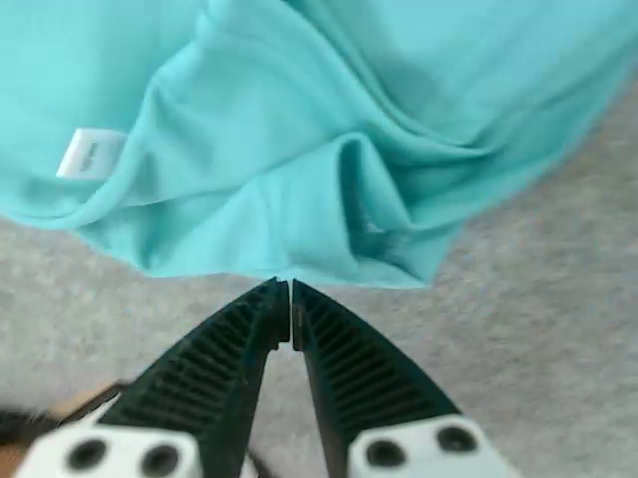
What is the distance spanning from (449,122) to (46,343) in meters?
0.211

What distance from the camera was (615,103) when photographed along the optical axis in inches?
5.17

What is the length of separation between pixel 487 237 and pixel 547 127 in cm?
4.4

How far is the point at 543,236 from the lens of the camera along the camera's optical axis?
0.159 metres

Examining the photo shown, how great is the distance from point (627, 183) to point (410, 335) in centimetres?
9.7

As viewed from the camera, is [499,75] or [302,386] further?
[302,386]

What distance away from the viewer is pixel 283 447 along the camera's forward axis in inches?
9.90

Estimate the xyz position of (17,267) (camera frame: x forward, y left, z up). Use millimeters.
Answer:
(196, 128, -15)

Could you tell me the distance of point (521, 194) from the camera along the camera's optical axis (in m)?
0.151

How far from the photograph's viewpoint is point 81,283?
0.197m

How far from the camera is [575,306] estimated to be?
0.175 metres

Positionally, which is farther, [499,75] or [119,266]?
[119,266]

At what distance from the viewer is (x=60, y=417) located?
259mm

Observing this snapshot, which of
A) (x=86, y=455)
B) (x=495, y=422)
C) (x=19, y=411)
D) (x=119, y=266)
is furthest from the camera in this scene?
(x=19, y=411)

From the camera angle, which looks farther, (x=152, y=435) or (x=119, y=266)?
(x=119, y=266)

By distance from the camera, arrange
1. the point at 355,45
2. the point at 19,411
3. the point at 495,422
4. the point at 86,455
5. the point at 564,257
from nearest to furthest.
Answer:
the point at 86,455, the point at 355,45, the point at 564,257, the point at 495,422, the point at 19,411

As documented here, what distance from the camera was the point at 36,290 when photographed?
0.664 ft

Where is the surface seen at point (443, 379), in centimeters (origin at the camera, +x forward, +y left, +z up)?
(20.7, -5.9, -6.7)

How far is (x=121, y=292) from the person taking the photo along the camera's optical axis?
198mm

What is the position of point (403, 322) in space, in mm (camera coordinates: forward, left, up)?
(189, -38, -37)

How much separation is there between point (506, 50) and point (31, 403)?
28.8cm

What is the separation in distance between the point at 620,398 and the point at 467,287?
0.319 ft

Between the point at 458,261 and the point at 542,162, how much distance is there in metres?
0.049
